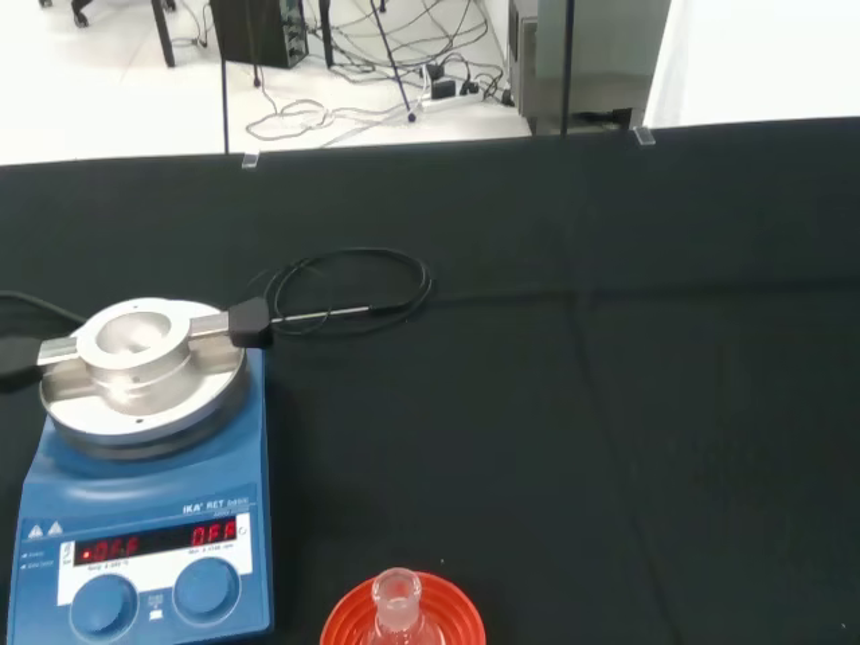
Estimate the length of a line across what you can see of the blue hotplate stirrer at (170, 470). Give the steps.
Physical size ≈ 15.9 cm
Edges: (28, 472), (266, 470)
Size in the image = √((266 − 28)² + (472 − 470)²) = 238 px
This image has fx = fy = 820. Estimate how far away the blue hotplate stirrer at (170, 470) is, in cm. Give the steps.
Distance from the camera = focal length × physical size / size in the image = 820 × 15.9 / 238 = 54.8 cm
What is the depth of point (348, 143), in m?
2.512
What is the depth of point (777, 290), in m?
0.788
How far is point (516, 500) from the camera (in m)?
0.605
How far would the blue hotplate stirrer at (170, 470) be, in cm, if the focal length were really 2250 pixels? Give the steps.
Distance from the camera = focal length × physical size / size in the image = 2250 × 15.9 / 238 = 150.3 cm
